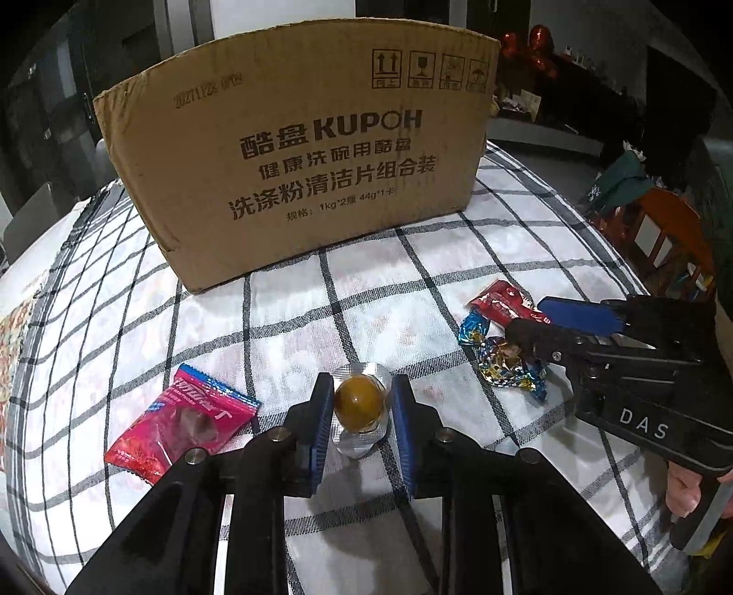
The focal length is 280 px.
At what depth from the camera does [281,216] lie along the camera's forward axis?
15.9 centimetres

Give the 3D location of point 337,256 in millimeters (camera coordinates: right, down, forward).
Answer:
(-18, -38, 194)

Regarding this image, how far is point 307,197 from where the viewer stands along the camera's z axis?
0.156 metres

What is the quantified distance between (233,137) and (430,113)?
0.113 m

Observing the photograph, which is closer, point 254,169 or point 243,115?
point 243,115

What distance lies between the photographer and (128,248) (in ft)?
0.726

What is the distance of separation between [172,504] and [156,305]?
178 mm

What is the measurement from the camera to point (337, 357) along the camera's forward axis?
0.150 m

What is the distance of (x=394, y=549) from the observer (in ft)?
0.300

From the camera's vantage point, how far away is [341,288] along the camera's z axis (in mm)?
177

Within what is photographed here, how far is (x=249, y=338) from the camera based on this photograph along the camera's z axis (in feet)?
0.516

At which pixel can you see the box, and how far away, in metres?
(303, 151), 0.130 metres

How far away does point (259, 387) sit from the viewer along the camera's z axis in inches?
5.50

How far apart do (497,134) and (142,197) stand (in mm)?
2384

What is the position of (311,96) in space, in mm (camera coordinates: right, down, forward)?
(-25, -104, 106)

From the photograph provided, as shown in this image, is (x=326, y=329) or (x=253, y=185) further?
(x=326, y=329)

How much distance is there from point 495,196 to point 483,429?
0.726ft

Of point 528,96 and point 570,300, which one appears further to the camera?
point 528,96
